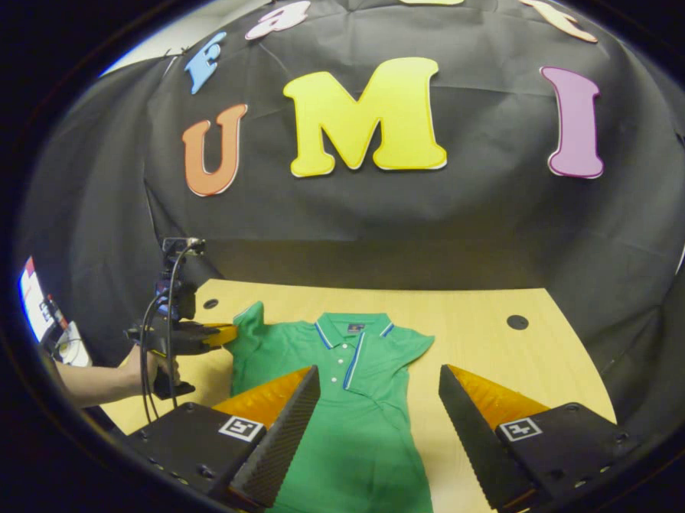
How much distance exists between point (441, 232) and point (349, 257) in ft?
0.759

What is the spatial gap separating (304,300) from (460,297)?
0.407 m

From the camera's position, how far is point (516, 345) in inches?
14.56

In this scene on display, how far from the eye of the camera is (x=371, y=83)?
389 millimetres

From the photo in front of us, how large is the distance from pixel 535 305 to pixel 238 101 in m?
1.007

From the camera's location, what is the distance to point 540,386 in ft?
0.853

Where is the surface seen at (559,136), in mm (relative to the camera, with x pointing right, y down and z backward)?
(411, -285, -279)

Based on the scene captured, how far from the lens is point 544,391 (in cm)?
24.6

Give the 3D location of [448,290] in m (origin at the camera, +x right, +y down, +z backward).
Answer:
(0.274, 0.099, -0.588)

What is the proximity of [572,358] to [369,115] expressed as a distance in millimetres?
712

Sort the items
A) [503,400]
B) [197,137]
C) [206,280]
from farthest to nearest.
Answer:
1. [206,280]
2. [197,137]
3. [503,400]

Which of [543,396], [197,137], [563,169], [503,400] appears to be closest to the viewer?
[503,400]

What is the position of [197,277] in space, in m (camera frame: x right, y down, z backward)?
(-0.578, 0.088, -0.843)

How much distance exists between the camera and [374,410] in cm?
31.1

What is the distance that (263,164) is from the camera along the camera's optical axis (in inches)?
21.76

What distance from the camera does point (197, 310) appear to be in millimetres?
639

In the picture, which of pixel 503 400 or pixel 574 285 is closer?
pixel 503 400

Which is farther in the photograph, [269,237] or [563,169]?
[269,237]

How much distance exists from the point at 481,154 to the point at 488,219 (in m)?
0.157

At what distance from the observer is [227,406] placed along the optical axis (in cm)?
8.7

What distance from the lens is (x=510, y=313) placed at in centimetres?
45.9

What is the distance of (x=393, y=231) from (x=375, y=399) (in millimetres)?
383

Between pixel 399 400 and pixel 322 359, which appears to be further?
pixel 322 359
